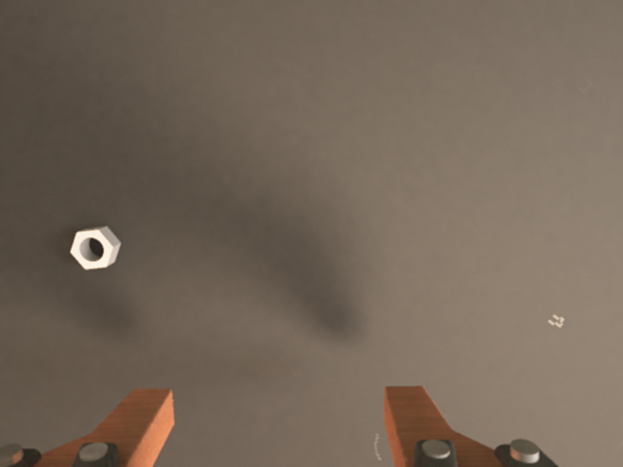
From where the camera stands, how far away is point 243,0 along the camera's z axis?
0.382 ft

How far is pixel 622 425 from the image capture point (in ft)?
0.441

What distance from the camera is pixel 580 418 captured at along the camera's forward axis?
0.442ft

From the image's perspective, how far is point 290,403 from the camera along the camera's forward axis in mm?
137

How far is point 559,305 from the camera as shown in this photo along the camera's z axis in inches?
5.06

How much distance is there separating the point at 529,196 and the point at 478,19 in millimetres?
44

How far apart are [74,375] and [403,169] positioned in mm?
106

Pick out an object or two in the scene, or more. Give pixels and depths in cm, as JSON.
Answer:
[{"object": "nut", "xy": [86, 253], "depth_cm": 12.8}]

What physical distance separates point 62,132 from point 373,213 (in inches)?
3.17

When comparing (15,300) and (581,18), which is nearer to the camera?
(581,18)

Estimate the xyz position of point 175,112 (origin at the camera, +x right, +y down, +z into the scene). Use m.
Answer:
(-0.033, -0.030, 0.122)

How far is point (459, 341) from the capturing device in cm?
13.1

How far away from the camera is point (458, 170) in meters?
0.122

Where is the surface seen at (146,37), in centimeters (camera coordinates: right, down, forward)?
(-4.0, -4.7, 11.9)

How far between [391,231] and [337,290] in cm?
2.1

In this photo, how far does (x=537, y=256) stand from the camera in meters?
0.126
